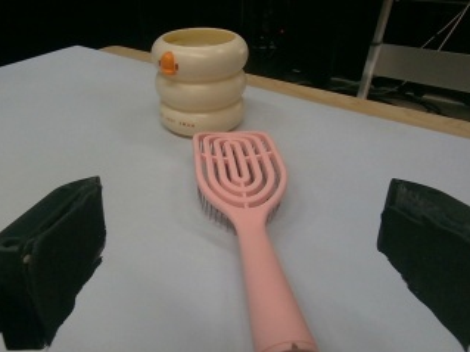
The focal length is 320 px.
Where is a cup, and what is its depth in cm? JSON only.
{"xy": [201, 81], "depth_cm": 31.9}
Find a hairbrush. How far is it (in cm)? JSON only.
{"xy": [239, 167], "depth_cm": 26.5}
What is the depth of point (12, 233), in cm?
6.3
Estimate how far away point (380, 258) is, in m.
0.23
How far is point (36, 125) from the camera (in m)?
0.40
